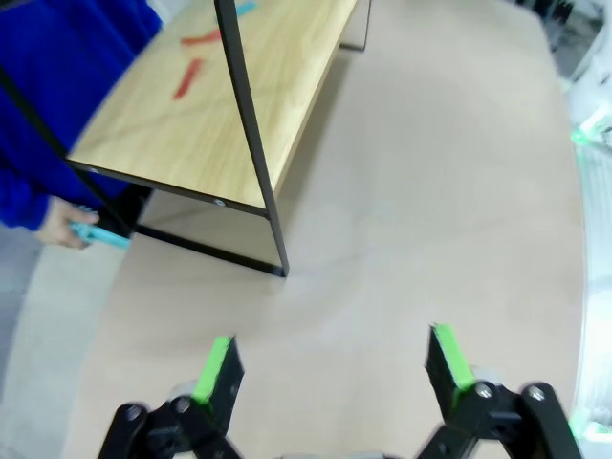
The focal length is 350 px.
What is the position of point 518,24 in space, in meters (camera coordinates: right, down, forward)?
(0.480, -0.488, 0.595)

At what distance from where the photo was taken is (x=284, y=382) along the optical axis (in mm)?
335

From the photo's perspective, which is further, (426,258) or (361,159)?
(361,159)

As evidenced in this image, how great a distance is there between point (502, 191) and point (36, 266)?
1.791 meters

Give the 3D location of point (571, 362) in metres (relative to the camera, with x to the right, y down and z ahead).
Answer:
(0.327, 0.160, 0.328)

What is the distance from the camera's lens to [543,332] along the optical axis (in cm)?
34.6

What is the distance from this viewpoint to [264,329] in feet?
1.167

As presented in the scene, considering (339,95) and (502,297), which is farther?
(339,95)

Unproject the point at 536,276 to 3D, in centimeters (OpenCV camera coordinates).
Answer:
(28.4, 5.2, 37.2)

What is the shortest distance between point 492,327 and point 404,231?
0.154m

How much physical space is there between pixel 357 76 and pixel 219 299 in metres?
0.380

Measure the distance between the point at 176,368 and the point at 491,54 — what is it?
0.719 meters

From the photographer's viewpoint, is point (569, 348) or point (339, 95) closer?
point (569, 348)

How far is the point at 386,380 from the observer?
334 mm

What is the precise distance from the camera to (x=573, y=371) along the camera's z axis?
324mm

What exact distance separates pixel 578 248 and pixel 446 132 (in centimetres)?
25.5

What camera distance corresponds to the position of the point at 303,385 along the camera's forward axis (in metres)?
0.333

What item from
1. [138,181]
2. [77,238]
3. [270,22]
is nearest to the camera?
[138,181]

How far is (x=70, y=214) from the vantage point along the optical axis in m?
0.488

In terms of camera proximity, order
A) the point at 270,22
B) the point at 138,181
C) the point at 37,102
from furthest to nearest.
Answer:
1. the point at 37,102
2. the point at 270,22
3. the point at 138,181

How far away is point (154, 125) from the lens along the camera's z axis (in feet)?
0.853

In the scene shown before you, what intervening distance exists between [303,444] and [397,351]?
0.453 ft

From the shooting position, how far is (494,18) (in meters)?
0.595
